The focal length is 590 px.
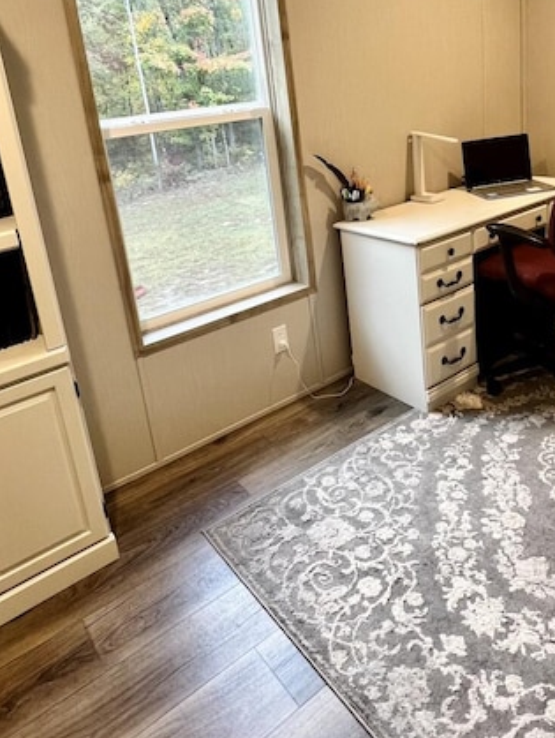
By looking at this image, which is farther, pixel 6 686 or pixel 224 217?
pixel 224 217

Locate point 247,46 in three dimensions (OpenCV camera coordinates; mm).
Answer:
(-124, -1292, 2171)

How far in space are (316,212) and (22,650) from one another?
5.64ft

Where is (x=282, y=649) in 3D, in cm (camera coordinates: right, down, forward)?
(3, 68, 173)

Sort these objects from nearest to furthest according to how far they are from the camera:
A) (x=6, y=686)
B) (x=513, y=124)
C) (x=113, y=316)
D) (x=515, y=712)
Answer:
(x=515, y=712) → (x=6, y=686) → (x=113, y=316) → (x=513, y=124)

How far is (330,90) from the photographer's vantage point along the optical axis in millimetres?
2288

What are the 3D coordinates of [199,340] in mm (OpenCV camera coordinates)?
(-285, -141, 2361)

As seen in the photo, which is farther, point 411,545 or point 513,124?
point 513,124

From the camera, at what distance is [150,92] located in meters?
2.03

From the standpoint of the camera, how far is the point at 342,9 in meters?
2.19

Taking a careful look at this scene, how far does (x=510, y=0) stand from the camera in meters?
2.70

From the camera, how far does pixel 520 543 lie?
6.10 feet

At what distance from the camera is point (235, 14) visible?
210 cm

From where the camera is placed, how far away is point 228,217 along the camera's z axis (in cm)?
239

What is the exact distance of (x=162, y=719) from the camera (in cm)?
164

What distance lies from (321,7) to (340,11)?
102 mm

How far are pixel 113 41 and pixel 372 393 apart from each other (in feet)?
5.77

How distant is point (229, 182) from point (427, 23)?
1237 mm

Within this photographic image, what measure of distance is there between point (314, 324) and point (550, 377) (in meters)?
1.08

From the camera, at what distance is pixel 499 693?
1.51 m

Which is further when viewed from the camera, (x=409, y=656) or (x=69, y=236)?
(x=69, y=236)

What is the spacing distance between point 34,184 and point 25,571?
3.71 ft

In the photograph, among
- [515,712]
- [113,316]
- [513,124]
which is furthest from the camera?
[513,124]
